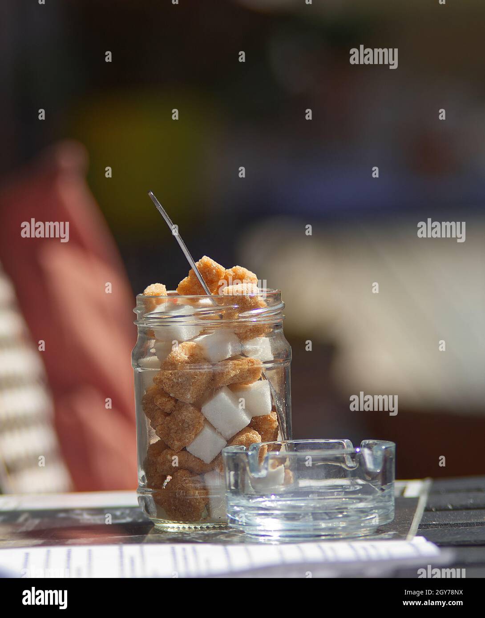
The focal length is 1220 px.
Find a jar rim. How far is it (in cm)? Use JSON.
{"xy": [209, 296], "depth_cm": 68.4}
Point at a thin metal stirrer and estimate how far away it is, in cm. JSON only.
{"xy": [210, 294], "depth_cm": 69.3}
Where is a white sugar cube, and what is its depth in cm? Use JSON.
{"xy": [226, 413], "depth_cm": 66.7}
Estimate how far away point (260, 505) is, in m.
0.637
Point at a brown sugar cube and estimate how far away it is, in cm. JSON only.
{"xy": [183, 375], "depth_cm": 66.6}
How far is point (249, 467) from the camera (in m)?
0.636
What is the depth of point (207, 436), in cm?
66.5
